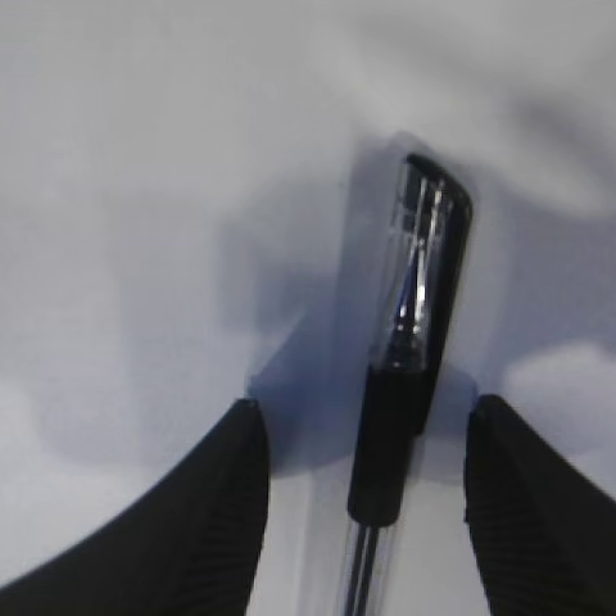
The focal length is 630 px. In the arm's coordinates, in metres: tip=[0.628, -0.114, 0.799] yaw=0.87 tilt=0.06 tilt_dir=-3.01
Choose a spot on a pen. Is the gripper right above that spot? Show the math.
Pen: at (417, 281)
Going straight down, the gripper lands at: (362, 416)
Gap right in the image ≈ 0.010 m
Gap up in the image ≈ 0.029 m
Image right, in the arm's axes = (cos(yaw), sin(yaw)) = (cos(0.87), sin(0.87)) = (0.645, 0.764)
Image up, in the arm's axes = (-sin(yaw), cos(yaw)) = (-0.764, 0.645)
Move = gap right × image right + gap up × image up = 0.010 × (0.645, 0.764) + 0.029 × (-0.764, 0.645) = (-0.016, 0.026) m
New position = tip + move = (0.628, -0.114) + (-0.016, 0.026) = (0.612, -0.088) m
Length of the move = √((-0.016)² + 0.026²) = 0.031 m
Lined up (within 0.02 m)? 0.031 ≥ 0.02, so no
